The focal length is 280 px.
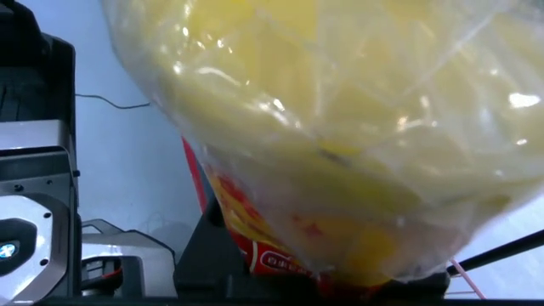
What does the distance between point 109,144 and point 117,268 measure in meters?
0.611

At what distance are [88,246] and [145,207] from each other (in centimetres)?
25.2

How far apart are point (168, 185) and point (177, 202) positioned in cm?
9.1

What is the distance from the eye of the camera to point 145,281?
800mm

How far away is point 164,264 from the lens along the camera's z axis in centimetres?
83.0

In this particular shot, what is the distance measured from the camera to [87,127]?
50.36 inches

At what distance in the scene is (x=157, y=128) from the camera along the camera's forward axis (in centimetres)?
130.4

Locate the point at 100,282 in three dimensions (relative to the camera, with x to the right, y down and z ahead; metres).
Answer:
(-0.493, 0.380, 0.808)

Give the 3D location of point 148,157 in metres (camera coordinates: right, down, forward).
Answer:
(-0.527, 0.022, 1.209)

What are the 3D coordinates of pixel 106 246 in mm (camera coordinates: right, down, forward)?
(-494, 284, 841)

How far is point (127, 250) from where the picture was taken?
841mm

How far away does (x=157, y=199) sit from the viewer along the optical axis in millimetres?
1097

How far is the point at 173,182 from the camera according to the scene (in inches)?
45.13

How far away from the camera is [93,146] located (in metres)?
1.220

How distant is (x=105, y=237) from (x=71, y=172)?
55.2cm

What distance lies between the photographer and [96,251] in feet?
2.733

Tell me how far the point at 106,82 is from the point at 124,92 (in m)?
0.127
